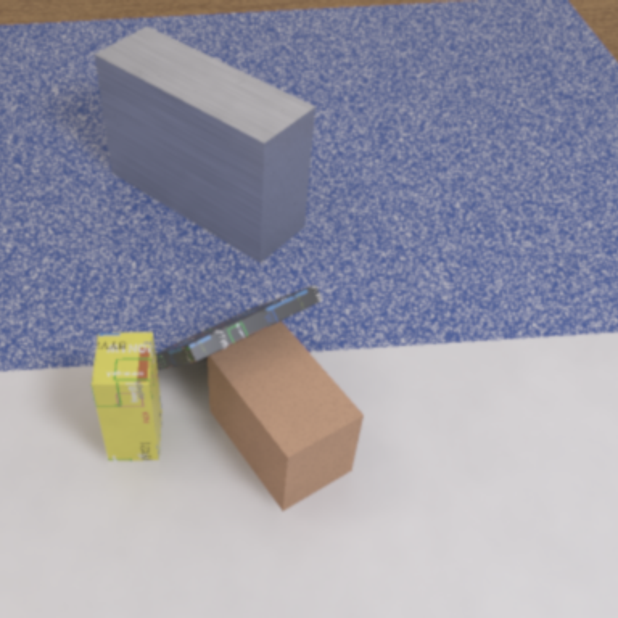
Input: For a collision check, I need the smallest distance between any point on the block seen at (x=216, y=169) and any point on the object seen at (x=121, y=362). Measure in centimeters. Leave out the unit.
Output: 14.4
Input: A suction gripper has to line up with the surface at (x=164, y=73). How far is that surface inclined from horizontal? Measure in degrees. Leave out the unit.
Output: 0
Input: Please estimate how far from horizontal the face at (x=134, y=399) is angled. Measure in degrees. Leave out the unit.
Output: 90
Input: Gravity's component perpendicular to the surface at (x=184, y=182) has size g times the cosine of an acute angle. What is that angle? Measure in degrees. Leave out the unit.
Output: 90
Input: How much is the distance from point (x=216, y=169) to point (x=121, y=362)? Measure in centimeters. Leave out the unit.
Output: 18.5
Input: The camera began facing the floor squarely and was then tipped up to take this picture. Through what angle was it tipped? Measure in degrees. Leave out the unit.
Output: 42
